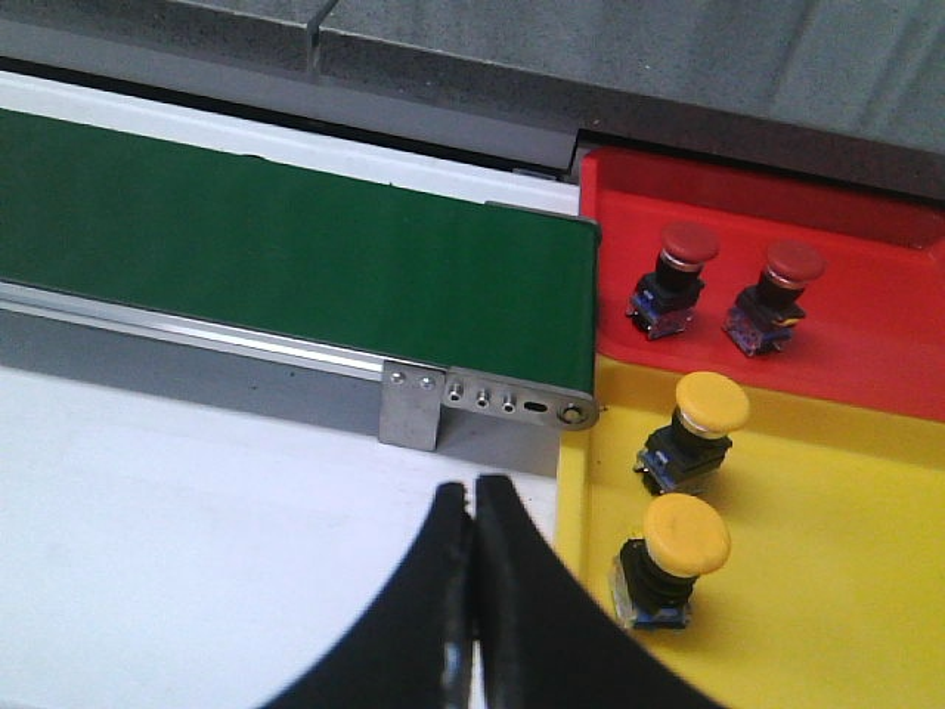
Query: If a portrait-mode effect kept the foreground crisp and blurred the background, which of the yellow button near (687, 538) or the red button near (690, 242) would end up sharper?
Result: the yellow button
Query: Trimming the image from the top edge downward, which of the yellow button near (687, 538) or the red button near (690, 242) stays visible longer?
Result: the yellow button
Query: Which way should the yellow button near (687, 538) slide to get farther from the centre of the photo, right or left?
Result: right
